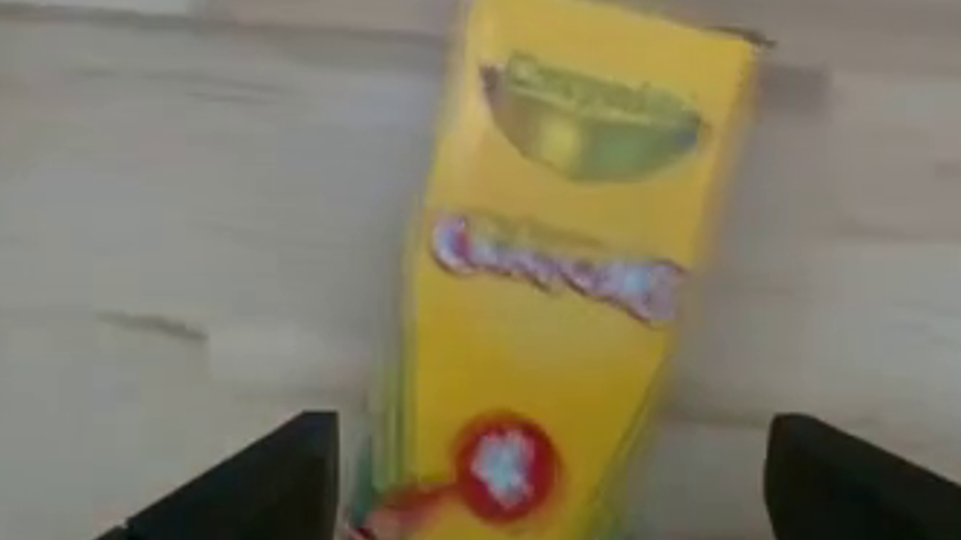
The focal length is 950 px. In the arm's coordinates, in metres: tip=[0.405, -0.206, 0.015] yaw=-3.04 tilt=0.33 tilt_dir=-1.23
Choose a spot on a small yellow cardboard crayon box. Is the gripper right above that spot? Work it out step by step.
Small yellow cardboard crayon box: pixel (538, 344)
Going straight down, the gripper lands at: (557, 431)
Error right in the picture ≈ -0.002 m
Error up in the picture ≈ 0.011 m
Picture right, in the arm's axes = (cos(yaw), sin(yaw)) = (cos(-3.04), sin(-3.04)) = (-0.995, -0.101)
Picture up, in the arm's axes = (-sin(yaw), cos(yaw)) = (0.101, -0.995)
Move = error right · picture right + error up · picture up = -0.002 · (-0.995, -0.101) + 0.011 · (0.101, -0.995) = (0.003, -0.011) m
New position = tip + move = (0.405, -0.206) + (0.003, -0.011) = (0.408, -0.217) m
Distance to move = √(0.003² + (-0.011)²) = 0.011 m
Lined up (within 0.02 m)? 0.011 < 0.02, so yes
